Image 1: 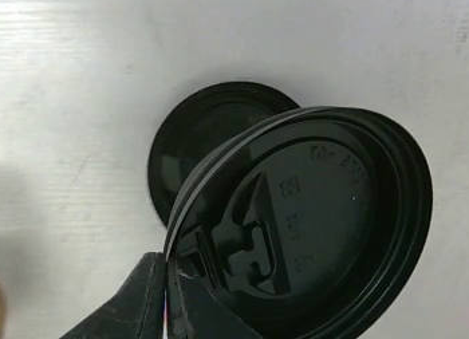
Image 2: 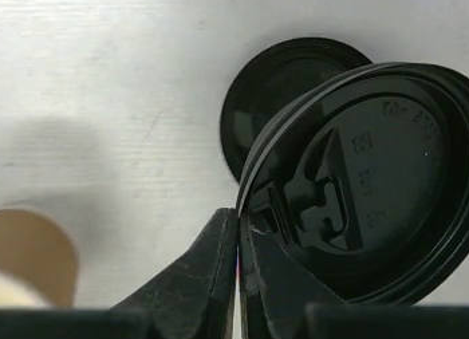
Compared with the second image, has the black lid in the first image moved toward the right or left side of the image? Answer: Left.
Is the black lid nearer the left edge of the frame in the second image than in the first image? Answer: No.
